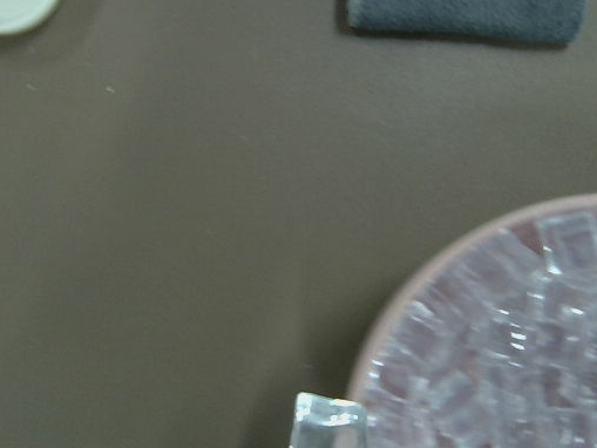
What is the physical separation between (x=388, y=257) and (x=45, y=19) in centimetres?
22.3

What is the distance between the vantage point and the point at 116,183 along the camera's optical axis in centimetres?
28.3

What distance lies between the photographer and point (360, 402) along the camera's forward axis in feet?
0.637

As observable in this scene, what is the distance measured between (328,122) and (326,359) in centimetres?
12.5

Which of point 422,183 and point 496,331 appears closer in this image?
point 496,331

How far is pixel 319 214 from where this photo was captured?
0.288 meters

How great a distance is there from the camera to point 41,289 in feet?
0.921

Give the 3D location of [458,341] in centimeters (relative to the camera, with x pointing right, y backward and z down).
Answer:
(6.7, -23.2, 4.9)

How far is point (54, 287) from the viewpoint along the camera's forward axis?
28.1 cm

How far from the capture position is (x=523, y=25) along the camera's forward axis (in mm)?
282

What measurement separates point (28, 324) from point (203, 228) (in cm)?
10.4

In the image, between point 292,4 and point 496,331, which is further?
point 292,4

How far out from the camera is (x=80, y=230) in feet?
0.925

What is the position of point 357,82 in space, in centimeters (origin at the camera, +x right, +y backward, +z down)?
(3.1, -29.0, -7.6)

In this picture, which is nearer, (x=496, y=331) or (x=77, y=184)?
(x=496, y=331)

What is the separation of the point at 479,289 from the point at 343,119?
117 millimetres

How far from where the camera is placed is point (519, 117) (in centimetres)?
29.4

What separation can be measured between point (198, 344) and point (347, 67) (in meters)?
0.167

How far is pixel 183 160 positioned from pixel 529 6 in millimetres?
198

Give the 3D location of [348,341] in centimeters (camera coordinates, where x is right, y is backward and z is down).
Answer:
(2.6, -28.8, 6.2)

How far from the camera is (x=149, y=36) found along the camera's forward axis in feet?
0.931
